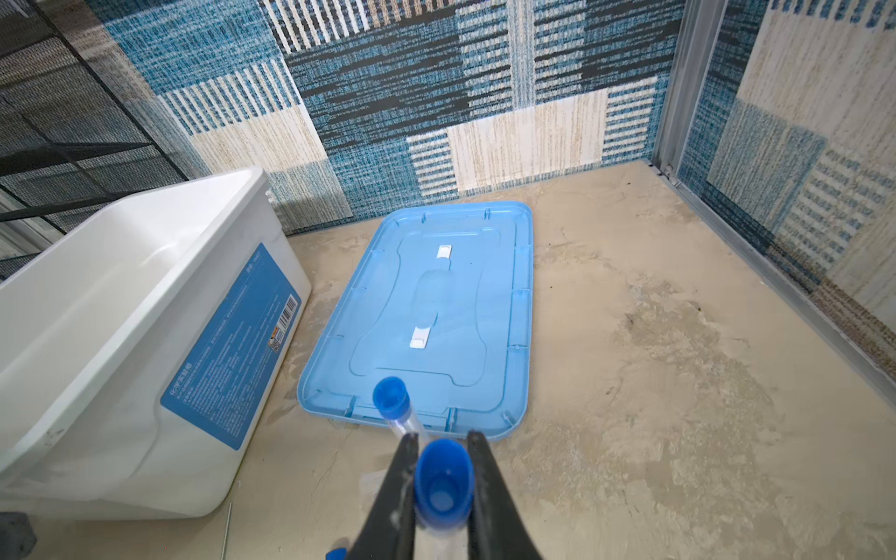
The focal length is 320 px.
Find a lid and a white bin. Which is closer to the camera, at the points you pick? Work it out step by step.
Lid: at (430, 321), depth ~ 37.7 cm
White bin: at (122, 329), depth ~ 21.4 cm
Comparison: 21.4 < 37.7
Closer: white bin
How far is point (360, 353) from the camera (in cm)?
36.8
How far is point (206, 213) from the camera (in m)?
0.409
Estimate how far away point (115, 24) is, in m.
0.426
